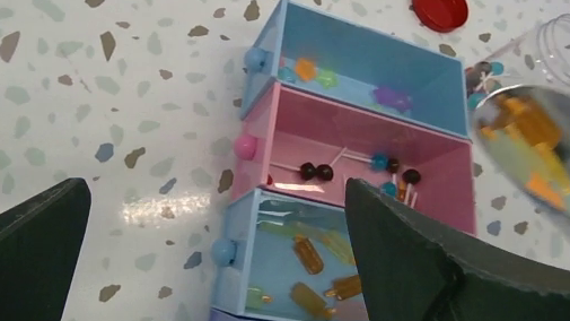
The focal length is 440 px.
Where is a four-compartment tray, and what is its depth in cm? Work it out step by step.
Location: (347, 60)
Edge pixels: (245, 55), (463, 74)
Span in pixels = √((463 - 245)² + (74 - 55)²) = 219 px
Physical span ≈ 18.6 cm
Distance = focal length · physical span / span in pixels = 440 · 18.6 / 219 = 37.4 cm
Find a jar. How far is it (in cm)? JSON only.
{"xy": [552, 54], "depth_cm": 50.6}
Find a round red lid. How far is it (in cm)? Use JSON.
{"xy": [439, 3], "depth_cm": 48.5}
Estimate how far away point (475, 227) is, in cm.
31.8
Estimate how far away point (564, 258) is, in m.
0.416
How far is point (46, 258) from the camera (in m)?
0.114
